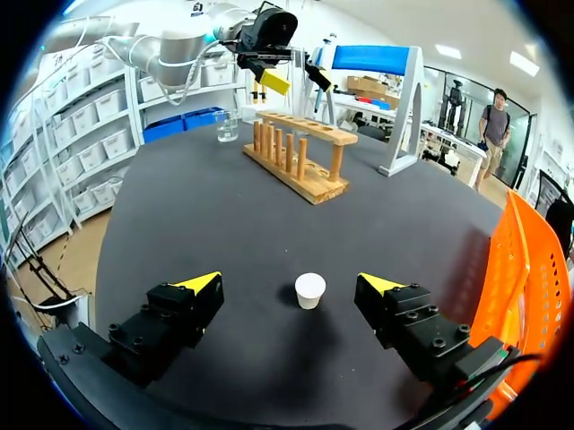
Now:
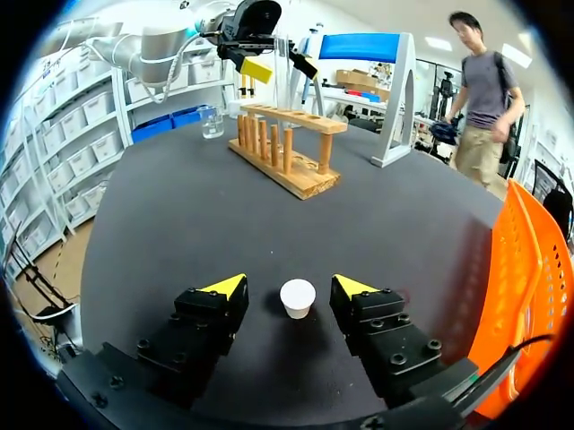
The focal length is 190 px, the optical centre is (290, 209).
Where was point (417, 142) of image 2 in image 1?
[425, 151]
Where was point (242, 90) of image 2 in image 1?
[254, 93]
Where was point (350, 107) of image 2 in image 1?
[359, 114]
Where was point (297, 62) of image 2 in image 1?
[312, 74]
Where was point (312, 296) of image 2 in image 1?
[322, 288]
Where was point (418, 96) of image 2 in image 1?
[426, 106]
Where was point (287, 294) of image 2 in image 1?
[301, 285]
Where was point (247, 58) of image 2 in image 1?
[266, 70]
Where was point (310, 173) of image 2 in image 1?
[322, 180]
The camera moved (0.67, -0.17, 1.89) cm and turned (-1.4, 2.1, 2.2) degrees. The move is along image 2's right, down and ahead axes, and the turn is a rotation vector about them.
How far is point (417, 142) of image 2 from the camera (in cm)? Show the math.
In image 1: (425, 151)
Lens distortion: too large to triangulate
Depth ≈ 252.9 cm
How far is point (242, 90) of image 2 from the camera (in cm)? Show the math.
In image 1: (254, 93)
Lens distortion: too large to triangulate
Depth ≈ 150.5 cm
